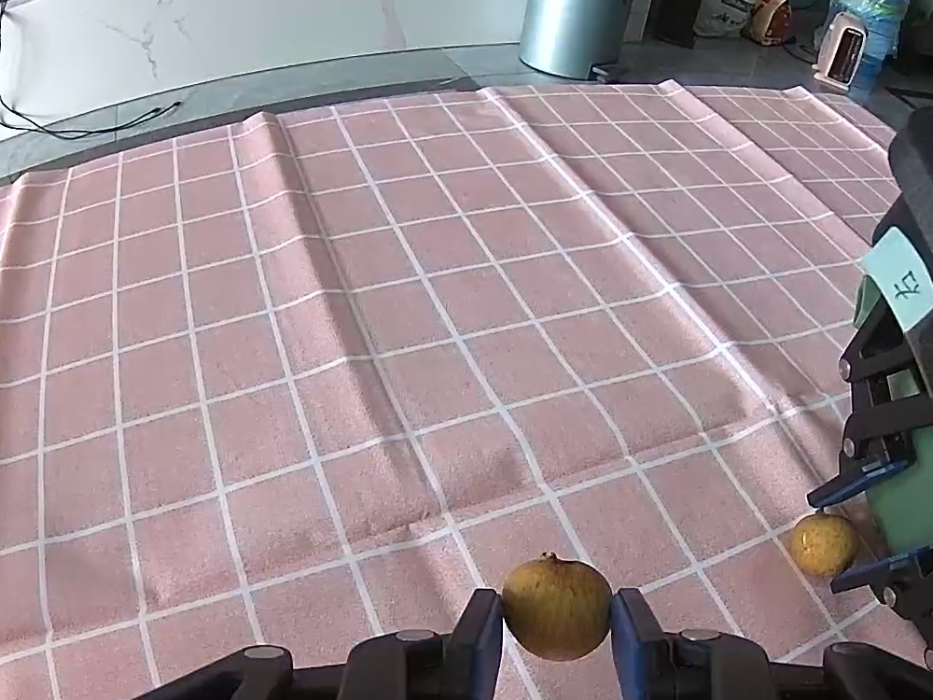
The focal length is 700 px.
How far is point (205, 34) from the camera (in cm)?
116.0
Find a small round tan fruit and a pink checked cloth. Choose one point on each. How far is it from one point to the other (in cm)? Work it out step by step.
Small round tan fruit: at (552, 599), depth ≈ 16.1 cm
Pink checked cloth: at (143, 413), depth ≈ 24.7 cm
Difference across the image ≈ 17.6 cm
Depth difference = 24.7 - 16.1 = 8.6 cm
Distance = √(difference across the image² + depth difference²) = √(17.6² + 8.6²) = 19.6 cm
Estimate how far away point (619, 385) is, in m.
0.302
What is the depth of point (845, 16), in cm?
178.7
